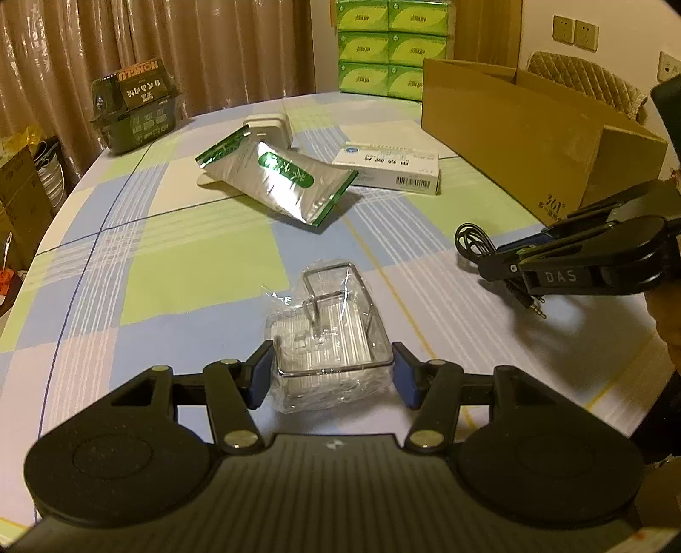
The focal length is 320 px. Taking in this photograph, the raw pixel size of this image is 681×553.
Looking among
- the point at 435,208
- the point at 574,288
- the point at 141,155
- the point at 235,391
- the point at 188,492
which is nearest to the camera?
the point at 188,492

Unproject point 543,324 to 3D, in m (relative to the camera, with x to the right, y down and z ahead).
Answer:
(0.151, 0.038, 0.193)

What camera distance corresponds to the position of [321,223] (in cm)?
29.4

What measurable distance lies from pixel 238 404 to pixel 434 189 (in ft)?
1.004

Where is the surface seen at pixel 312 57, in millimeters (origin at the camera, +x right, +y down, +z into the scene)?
(-109, -1028, 1275)

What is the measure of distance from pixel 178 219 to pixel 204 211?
3.1 centimetres

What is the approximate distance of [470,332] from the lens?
195 millimetres

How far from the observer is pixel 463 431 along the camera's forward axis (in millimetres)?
148

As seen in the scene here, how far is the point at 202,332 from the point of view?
0.671 ft

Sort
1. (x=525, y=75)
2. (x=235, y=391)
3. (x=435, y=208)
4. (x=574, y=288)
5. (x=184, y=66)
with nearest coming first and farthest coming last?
(x=235, y=391), (x=574, y=288), (x=435, y=208), (x=525, y=75), (x=184, y=66)

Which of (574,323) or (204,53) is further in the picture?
(204,53)

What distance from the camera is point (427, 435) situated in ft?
0.201

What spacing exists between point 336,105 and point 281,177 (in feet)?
1.318

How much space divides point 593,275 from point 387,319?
132 mm

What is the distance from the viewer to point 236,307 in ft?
0.725

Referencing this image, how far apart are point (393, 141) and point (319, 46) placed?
1082 mm

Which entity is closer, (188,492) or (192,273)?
(188,492)

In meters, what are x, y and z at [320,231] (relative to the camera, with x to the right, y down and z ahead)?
(-0.013, -0.036, 0.285)

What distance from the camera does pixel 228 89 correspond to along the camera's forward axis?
4.227ft

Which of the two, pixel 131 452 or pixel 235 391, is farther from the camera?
pixel 235 391

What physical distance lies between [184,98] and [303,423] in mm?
1544

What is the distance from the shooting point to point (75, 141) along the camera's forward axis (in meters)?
1.049

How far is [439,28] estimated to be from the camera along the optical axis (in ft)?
1.598
